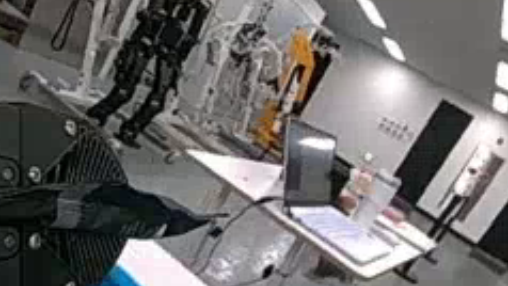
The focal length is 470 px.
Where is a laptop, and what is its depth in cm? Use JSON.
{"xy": [310, 146], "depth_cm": 130.5}
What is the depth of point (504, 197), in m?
8.681
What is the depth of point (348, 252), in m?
1.105
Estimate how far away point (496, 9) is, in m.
4.768
